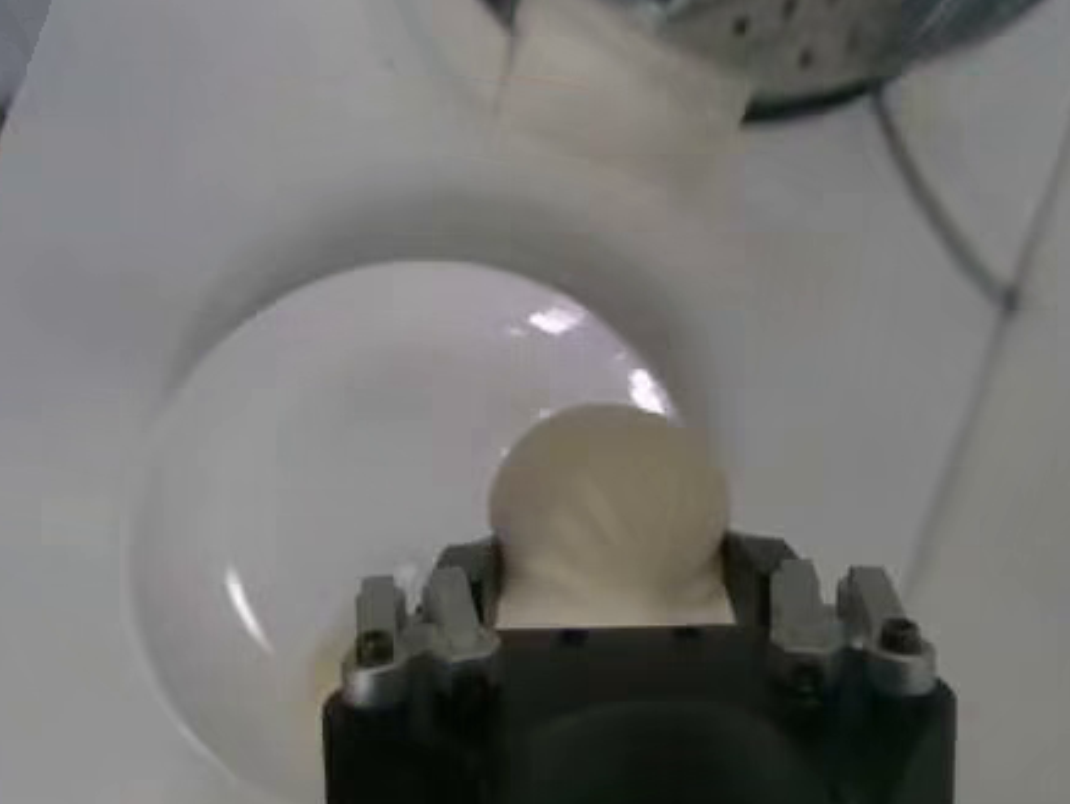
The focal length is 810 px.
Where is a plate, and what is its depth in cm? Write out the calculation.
Pixel: (296, 482)
Edges: (159, 684), (533, 284)
Size in the image = √((533 − 159)² + (684 − 284)²) = 548 px
Physical size ≈ 29.0 cm
Distance from the camera = focal length × physical size / size in the image = 810 × 29.0 / 548 = 42.9 cm
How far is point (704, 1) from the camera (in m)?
0.327
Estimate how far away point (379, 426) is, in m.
0.454
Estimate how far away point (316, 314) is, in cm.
42.3
